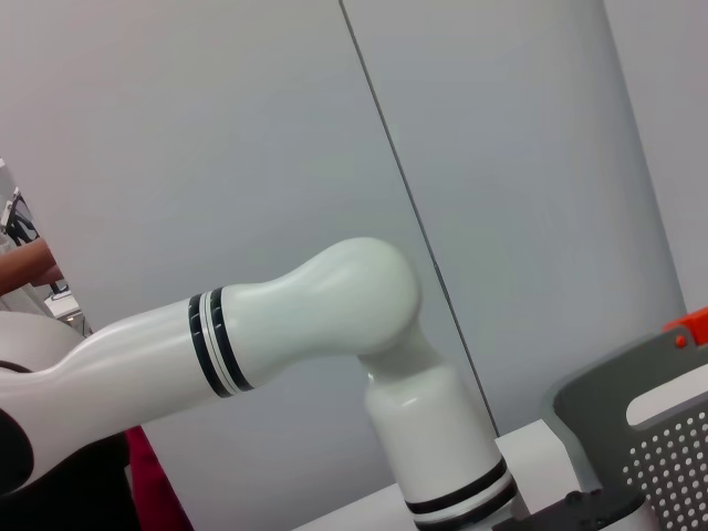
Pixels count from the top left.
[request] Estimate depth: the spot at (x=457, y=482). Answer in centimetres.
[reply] Roughly 43.0 centimetres from the viewpoint.
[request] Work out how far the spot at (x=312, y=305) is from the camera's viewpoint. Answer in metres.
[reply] That's 0.394 metres.
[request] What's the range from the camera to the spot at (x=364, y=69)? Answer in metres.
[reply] Around 0.725 metres.
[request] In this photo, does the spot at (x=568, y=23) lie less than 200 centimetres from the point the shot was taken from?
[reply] yep
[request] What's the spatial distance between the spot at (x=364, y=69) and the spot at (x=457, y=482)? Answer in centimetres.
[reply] approx 46.3 centimetres
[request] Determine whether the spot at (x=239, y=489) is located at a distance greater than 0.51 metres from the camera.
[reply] yep
